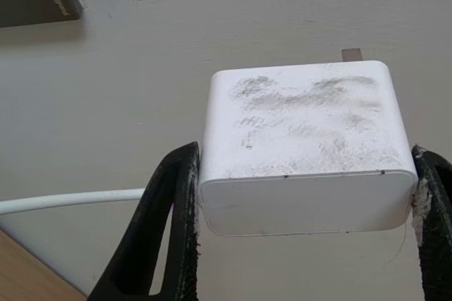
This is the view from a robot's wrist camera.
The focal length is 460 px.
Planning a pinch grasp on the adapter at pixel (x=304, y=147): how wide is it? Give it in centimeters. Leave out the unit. 5.5
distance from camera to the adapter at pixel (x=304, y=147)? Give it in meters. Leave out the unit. 0.121
